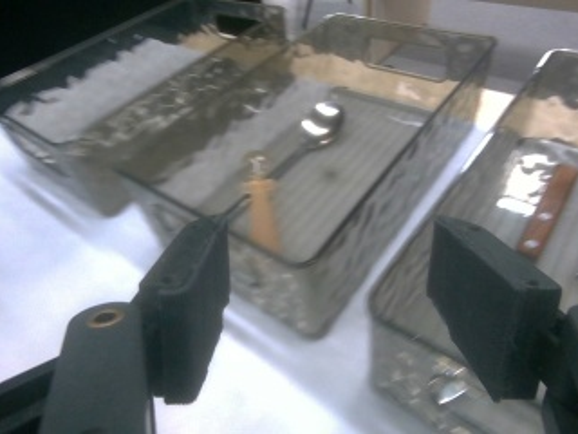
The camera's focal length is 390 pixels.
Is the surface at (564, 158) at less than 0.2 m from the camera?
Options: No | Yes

No

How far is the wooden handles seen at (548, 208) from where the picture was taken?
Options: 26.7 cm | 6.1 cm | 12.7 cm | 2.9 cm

26.7 cm

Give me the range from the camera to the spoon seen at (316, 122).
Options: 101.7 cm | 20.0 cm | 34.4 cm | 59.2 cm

34.4 cm

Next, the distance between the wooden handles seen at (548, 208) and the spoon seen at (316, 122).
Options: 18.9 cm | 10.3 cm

18.9 cm

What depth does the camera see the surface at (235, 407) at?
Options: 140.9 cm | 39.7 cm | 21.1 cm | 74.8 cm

21.1 cm

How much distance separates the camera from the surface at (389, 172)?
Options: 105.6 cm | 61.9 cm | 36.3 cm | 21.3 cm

21.3 cm

